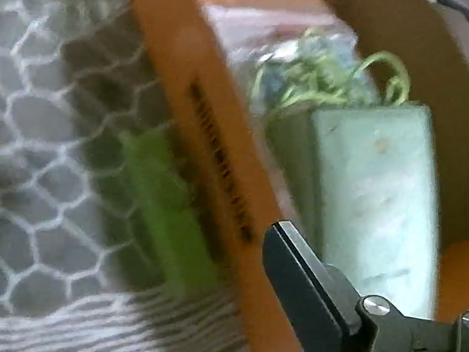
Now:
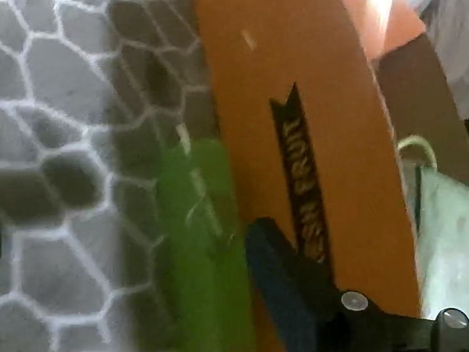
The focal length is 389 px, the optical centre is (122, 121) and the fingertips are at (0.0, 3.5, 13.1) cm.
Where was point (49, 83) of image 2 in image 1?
[30, 126]
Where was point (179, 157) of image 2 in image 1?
[134, 146]
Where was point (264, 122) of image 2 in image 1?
[188, 101]
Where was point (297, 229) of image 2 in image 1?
[220, 181]
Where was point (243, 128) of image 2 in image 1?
[181, 106]
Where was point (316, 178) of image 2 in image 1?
[221, 142]
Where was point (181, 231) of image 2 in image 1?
[143, 200]
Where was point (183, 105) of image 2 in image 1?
[136, 103]
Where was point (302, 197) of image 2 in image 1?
[218, 156]
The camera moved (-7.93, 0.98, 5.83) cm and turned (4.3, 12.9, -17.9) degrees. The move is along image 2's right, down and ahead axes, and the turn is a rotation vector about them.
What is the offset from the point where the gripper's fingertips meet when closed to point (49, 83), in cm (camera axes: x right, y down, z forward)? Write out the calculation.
Same point in image 1: (30, 126)
Lens distortion: small
Corrected for the turn = (30, 126) rotated by (-4.3, -12.9, 17.9) degrees = (-70, 111)
Parallax in x = -70 − 49 = -119 px
Pixels from centre = -70 − 122 = -192 px
Depth = (focal length × move right − pixels from centre × move ahead) / parallax = (389 × (-7.93) − (-192) × 5.83) / (-119) = (-3084.77 − (-1119.36)) / (-119) = -1965.41 / (-119) = 16.5 cm
Right of the camera = (x − centre x) × depth / focal length = (49 − 122) × 16.5 / 389 = -3.1 cm
Down from the camera = (y − centre y) × depth / focal length = (83 − 121) × 16.5 / 389 = -1.6 cm
From the fingertips = (right, down, depth) − fingertips = (-3.1, -1.6, 16.5) − (0.0, 3.5, 13.1) = (-3.1, -5.1, 3.4) cm
Between the fingers? no
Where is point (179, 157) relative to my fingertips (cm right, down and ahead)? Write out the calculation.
Same point in image 1: (134, 146)
Lens distortion: small
Corrected for the turn = (134, 146) rotated by (-4.3, -12.9, 17.9) degrees = (33, 165)
Parallax in x = 33 − 179 = -146 px
Pixels from centre = 33 − 122 = -89 px
Depth = (focal length × move right − pixels from centre × move ahead) / parallax = (389 × (-7.93) − (-89) × 5.83) / (-146) = (-3084.77 − (-518.87)) / (-146) = -2565.9 / (-146) = 17.6 cm
Right of the camera = (x − centre x) × depth / focal length = (179 − 122) × 17.6 / 389 = 2.6 cm
Down from the camera = (y − centre y) × depth / focal length = (157 − 121) × 17.6 / 389 = 1.6 cm
From the fingertips = (right, down, depth) − fingertips = (2.6, 1.6, 17.6) − (0.0, 3.5, 13.1) = (2.6, -1.9, 4.5) cm
Between the fingers? no
